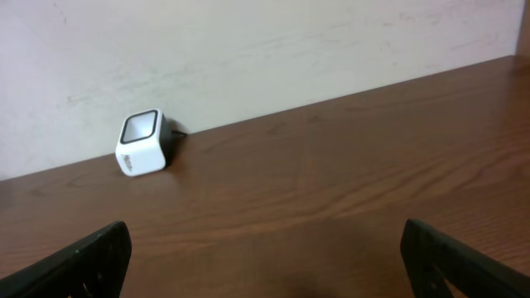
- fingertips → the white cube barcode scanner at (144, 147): 17.3 inches
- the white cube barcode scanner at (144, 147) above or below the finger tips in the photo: above
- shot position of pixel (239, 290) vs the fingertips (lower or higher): lower
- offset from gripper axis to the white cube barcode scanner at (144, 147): 8.4 inches to the left, 5.0 inches down
